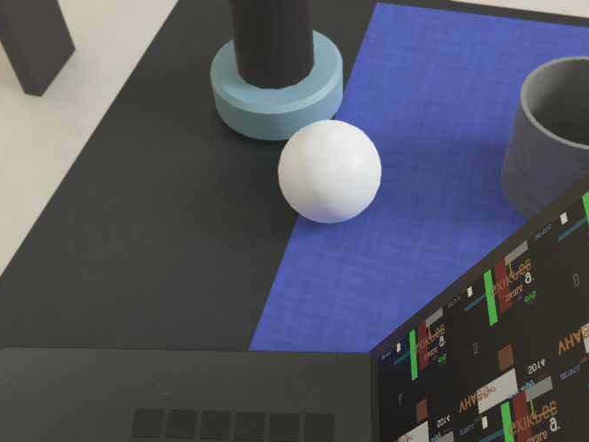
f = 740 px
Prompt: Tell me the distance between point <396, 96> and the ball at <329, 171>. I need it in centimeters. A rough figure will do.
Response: Roughly 15 centimeters.

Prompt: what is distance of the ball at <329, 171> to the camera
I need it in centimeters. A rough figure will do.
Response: Roughly 45 centimeters.

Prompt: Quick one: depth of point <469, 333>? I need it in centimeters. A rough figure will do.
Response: Roughly 34 centimeters.

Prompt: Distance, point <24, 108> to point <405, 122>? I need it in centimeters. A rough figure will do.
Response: Roughly 148 centimeters.

